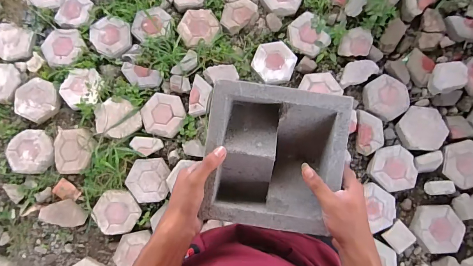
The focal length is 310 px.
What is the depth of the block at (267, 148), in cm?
46.1
